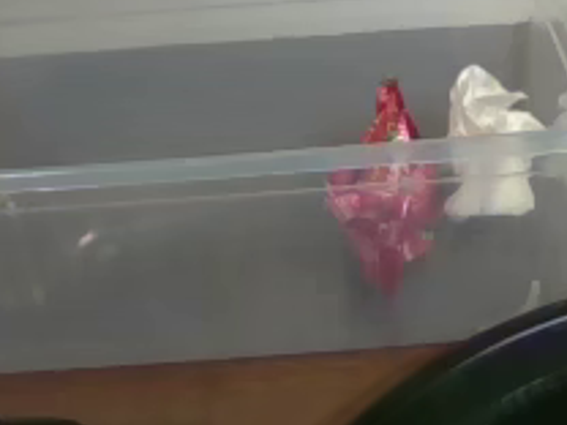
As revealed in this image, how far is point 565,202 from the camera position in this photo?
290 mm

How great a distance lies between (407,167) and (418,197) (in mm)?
13

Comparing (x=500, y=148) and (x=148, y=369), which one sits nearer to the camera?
(x=500, y=148)

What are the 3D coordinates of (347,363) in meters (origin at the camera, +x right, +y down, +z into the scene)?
(0.026, 0.058, 0.347)

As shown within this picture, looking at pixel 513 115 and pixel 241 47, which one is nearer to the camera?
pixel 513 115

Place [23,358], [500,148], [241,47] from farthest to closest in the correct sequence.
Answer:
1. [241,47]
2. [23,358]
3. [500,148]

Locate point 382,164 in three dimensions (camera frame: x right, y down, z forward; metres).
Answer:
(0.032, -0.015, 0.281)

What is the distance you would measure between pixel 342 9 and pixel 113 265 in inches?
7.58

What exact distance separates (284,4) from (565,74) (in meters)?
0.166

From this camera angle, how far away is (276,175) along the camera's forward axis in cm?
28.8

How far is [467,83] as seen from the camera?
40.4 centimetres

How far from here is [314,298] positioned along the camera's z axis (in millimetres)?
323

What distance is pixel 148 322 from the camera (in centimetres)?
34.2

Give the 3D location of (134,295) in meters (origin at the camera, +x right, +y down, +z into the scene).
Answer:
(-0.051, 0.029, 0.333)

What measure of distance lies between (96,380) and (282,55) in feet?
0.621

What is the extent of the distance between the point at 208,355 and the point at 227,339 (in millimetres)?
12

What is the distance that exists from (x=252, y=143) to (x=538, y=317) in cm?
22.0

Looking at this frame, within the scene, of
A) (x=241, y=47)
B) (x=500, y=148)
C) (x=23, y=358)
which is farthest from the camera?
(x=241, y=47)

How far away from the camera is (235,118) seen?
485 millimetres

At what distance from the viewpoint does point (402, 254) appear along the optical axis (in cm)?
30.4

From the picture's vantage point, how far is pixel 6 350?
14.27 inches

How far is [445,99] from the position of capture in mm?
455
